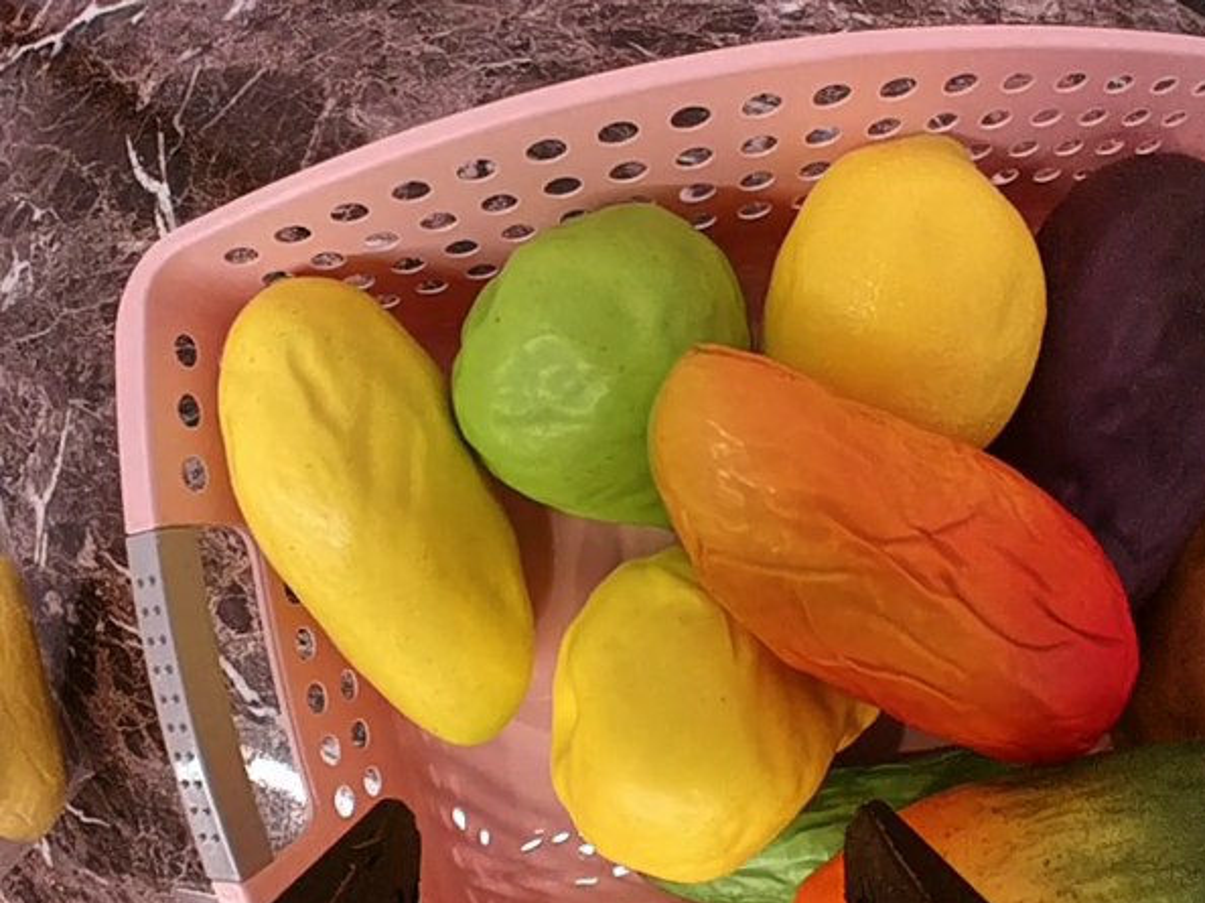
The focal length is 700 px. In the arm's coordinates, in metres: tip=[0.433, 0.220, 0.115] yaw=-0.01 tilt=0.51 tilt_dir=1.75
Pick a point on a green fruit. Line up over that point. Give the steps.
Green fruit: at (575, 339)
Where the gripper would land: (650, 771)
Offset right in the picture ~ -0.014 m
Offset up in the picture ~ 0.081 m
Picture right, in the arm's axes = (cos(yaw), sin(yaw)) = (cos(-0.01), sin(-0.01)) = (1.000, -0.010)
Picture up, in the arm's axes = (-sin(yaw), cos(yaw)) = (0.010, 1.000)
Move = offset right * picture right + offset up * picture up = -0.014 * (1.000, -0.010) + 0.081 * (0.010, 1.000) = (-0.013, 0.081) m
Goal = tip + move = (0.433, 0.220) + (-0.013, 0.081) = (0.420, 0.301) m
Distance to move = sqrt((-0.013)**2 + 0.081**2) = 0.082 m
Lined up to begin with (within 0.02 m)? 0.082 >= 0.02, so no
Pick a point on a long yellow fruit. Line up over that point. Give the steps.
Long yellow fruit: at (362, 496)
Where the gripper would land: (650, 771)
Offset right in the picture ~ -0.057 m
Offset up in the picture ~ 0.052 m
Picture right, in the arm's axes = (cos(yaw), sin(yaw)) = (cos(-0.01), sin(-0.01)) = (1.000, -0.010)
Picture up, in the arm's axes = (-sin(yaw), cos(yaw)) = (0.010, 1.000)
Move = offset right * picture right + offset up * picture up = -0.057 * (1.000, -0.010) + 0.052 * (0.010, 1.000) = (-0.056, 0.053) m
Goal = tip + move = (0.433, 0.220) + (-0.056, 0.053) = (0.377, 0.273) m
Distance to move = sqrt((-0.056)**2 + 0.053**2) = 0.077 m
Lined up to begin with (within 0.02 m)? 0.077 >= 0.02, so no
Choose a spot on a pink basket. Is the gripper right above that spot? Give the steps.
Pink basket: at (723, 136)
Where the gripper would land: (650, 771)
Offset right in the picture ~ 0.016 m
Offset up in the picture ~ 0.127 m
Picture right, in the arm's axes = (cos(yaw), sin(yaw)) = (cos(-0.01), sin(-0.01)) = (1.000, -0.010)
Picture up, in the arm's axes = (-sin(yaw), cos(yaw)) = (0.010, 1.000)
Move = offset right * picture right + offset up * picture up = 0.016 * (1.000, -0.010) + 0.127 * (0.010, 1.000) = (0.017, 0.127) m
Goal = tip + move = (0.433, 0.220) + (0.017, 0.127) = (0.450, 0.347) m
Distance to move = sqrt(0.017**2 + 0.127**2) = 0.128 m
Lined up (within 0.02 m)? 0.128 >= 0.02, so no
